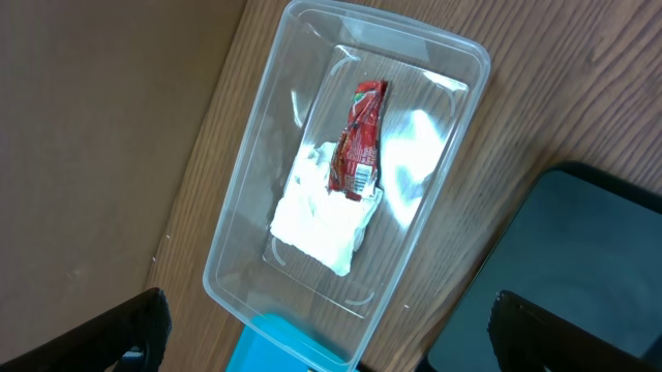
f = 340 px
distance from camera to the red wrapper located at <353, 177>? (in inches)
14.0 in
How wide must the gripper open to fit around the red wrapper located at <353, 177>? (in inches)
1.6 in
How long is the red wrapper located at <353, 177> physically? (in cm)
12.9 cm
